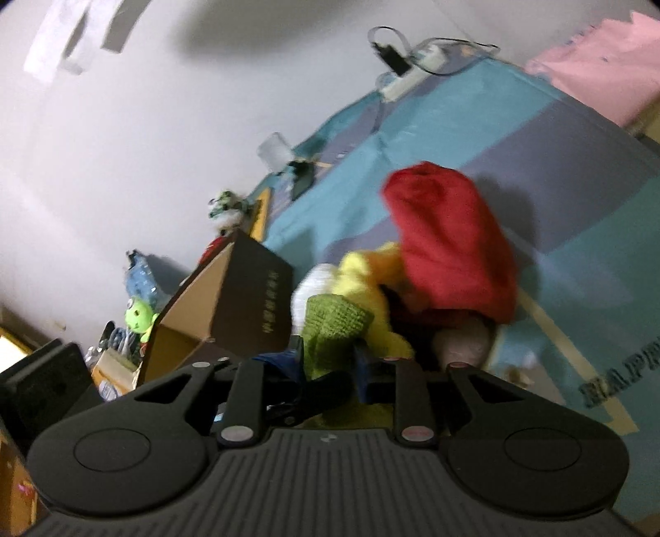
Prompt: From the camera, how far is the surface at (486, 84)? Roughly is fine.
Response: 0.35 m

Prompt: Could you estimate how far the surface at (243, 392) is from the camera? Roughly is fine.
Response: 0.07 m

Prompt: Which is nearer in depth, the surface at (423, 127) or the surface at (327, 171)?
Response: the surface at (423, 127)

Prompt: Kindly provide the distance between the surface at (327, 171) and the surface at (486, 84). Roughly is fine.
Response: 0.35 m

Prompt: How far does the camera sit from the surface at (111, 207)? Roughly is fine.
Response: 0.80 m

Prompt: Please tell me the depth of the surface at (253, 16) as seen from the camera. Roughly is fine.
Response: 0.48 m

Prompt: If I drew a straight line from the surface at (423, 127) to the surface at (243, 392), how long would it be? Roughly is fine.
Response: 0.44 m

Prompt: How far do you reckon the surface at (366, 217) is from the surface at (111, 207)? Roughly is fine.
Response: 0.87 m

